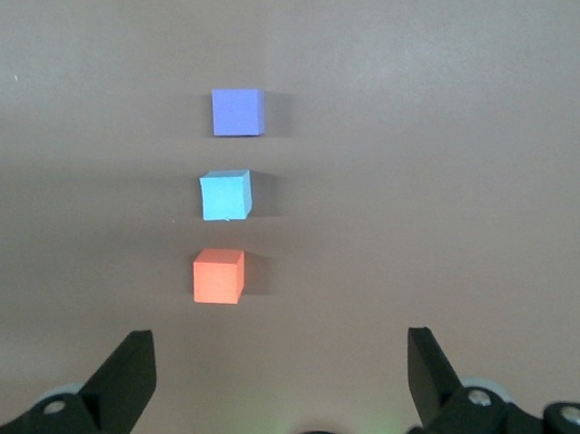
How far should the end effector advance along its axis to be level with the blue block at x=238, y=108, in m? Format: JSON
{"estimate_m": 0.420}
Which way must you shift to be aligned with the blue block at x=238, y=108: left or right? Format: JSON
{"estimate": "left"}
